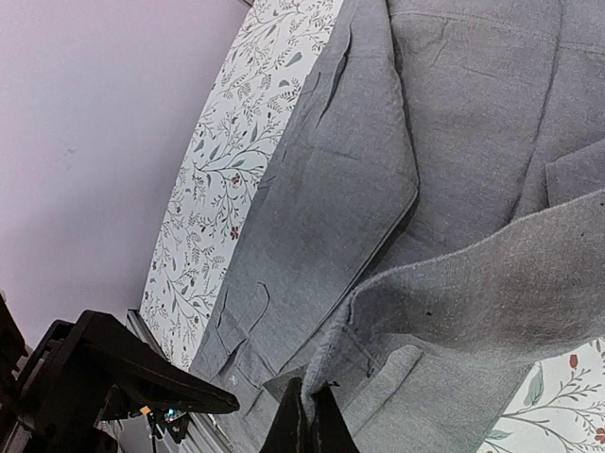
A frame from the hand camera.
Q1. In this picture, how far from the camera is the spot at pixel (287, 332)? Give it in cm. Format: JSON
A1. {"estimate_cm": 30.5}

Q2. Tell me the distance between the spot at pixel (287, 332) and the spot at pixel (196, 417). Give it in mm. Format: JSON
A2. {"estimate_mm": 237}

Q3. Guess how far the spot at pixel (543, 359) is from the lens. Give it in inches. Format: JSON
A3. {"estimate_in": 6.3}

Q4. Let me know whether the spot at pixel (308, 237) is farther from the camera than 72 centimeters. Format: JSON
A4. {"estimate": false}

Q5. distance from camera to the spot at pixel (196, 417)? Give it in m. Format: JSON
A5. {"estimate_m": 0.390}

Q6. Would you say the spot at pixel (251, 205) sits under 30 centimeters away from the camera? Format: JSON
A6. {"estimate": false}

